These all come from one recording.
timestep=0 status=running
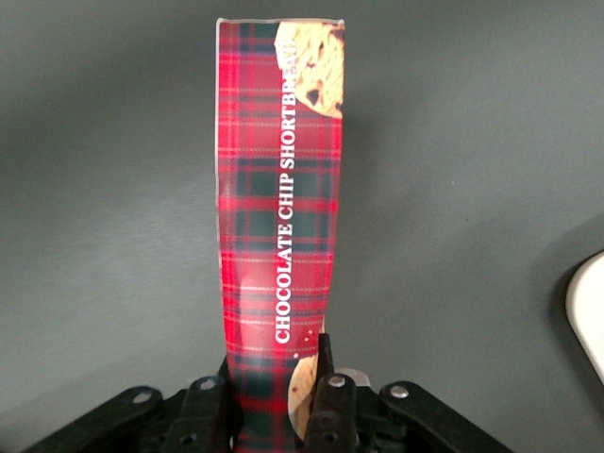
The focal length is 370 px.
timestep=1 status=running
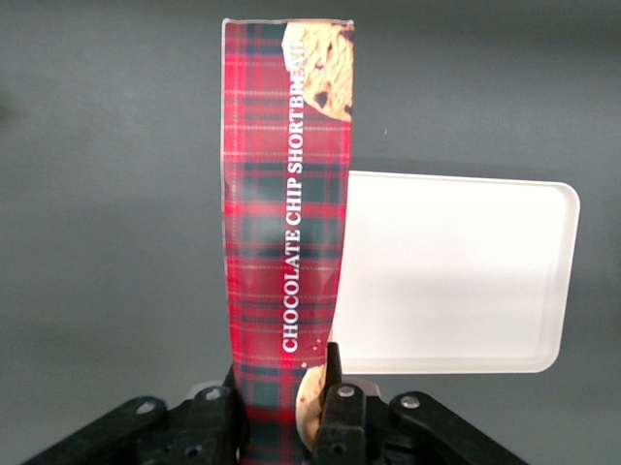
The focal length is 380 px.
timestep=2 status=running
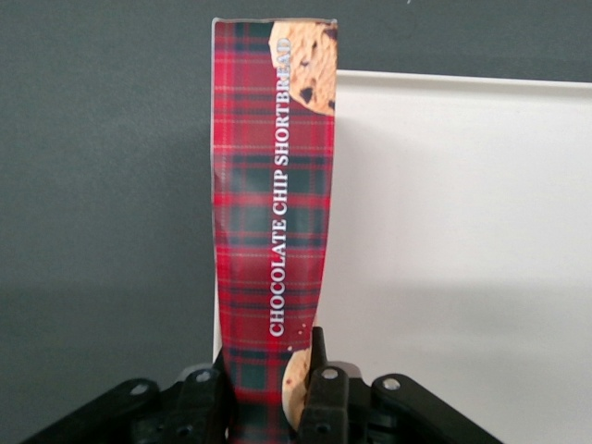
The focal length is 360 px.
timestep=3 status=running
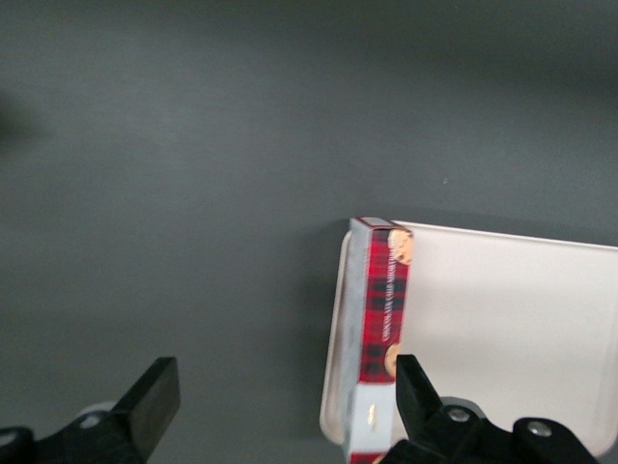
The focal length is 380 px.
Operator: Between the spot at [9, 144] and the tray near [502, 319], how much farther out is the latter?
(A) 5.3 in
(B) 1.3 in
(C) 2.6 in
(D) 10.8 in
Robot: C
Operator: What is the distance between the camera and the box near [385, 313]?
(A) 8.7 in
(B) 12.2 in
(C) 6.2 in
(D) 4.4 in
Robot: B
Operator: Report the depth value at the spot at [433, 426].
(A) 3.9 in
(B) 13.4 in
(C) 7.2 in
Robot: A
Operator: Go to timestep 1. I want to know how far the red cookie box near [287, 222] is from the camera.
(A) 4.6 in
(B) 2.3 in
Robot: A
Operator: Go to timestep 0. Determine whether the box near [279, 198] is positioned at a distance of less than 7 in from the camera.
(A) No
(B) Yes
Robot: B
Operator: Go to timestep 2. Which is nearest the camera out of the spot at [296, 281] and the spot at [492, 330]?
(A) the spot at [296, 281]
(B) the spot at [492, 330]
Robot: A
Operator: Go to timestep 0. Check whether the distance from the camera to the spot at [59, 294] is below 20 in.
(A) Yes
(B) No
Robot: A
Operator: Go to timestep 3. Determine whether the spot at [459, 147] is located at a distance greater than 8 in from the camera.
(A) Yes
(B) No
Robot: A
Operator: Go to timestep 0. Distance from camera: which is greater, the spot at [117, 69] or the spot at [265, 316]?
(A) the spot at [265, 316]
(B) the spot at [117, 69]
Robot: B
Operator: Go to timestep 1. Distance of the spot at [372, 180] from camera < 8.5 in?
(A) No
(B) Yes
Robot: A
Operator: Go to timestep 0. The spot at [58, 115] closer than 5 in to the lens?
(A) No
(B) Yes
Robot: A
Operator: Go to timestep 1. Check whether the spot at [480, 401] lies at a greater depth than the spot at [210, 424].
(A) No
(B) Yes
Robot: B
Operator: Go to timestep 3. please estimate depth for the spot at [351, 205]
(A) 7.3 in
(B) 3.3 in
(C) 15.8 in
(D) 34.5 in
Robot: C
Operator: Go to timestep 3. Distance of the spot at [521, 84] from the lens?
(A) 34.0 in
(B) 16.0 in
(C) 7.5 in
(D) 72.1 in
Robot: B
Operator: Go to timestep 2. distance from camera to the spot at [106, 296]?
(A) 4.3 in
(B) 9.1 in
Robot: B
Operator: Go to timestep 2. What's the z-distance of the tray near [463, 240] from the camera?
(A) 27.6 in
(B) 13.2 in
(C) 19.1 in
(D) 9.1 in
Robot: D
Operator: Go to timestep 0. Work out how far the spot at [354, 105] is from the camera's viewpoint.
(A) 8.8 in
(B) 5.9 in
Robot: A
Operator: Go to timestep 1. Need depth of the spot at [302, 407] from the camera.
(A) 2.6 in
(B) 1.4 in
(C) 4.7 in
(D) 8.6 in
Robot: C
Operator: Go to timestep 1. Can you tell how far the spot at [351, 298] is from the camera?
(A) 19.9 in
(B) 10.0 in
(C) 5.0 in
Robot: A
